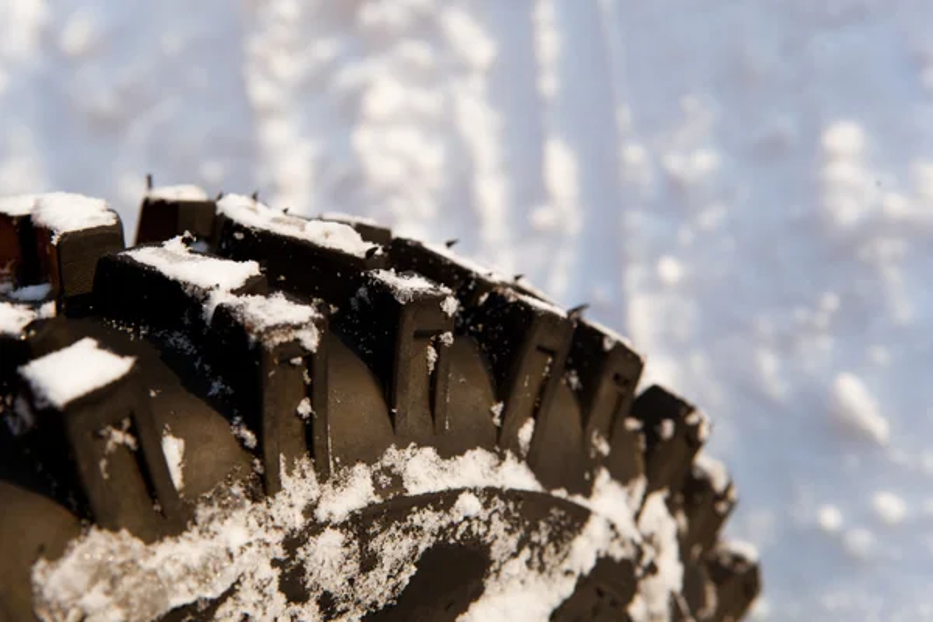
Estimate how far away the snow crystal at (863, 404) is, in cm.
134.9
